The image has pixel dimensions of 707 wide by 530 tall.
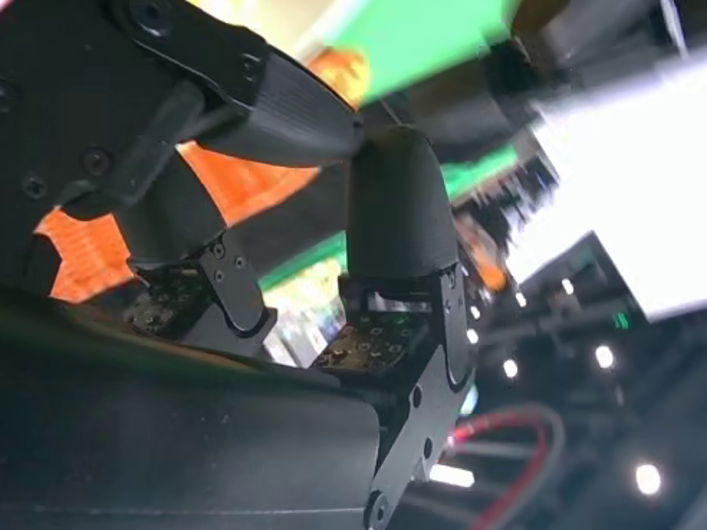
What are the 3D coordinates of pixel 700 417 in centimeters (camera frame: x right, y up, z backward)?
(217.9, -96.2, -335.1)

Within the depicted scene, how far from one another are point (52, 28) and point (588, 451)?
4277mm

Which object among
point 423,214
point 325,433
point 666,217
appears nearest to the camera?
point 325,433

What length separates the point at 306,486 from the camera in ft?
0.228

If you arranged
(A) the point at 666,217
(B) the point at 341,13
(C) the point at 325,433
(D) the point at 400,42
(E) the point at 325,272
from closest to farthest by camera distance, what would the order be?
(C) the point at 325,433, (B) the point at 341,13, (D) the point at 400,42, (E) the point at 325,272, (A) the point at 666,217

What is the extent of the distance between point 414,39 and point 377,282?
503mm

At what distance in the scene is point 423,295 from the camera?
11.2 cm

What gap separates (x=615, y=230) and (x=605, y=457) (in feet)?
6.372

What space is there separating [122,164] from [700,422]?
4.038m

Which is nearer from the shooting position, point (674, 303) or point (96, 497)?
point (96, 497)

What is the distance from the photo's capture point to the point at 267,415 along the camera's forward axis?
66 millimetres

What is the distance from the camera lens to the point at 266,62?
0.272ft

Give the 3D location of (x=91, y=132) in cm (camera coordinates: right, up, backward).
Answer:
(-3.1, 1.6, -6.8)

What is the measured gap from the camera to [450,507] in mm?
4488

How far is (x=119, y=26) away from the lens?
0.070 metres

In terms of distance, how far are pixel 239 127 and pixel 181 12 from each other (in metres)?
0.017

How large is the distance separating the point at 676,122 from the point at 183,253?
2320mm

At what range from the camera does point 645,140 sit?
2122mm

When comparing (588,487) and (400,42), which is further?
(588,487)

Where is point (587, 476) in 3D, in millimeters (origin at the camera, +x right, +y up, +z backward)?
(1530, -1388, -3568)

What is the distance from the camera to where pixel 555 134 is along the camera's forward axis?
2.435 metres

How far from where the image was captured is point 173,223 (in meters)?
0.124

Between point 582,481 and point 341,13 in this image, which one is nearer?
point 341,13
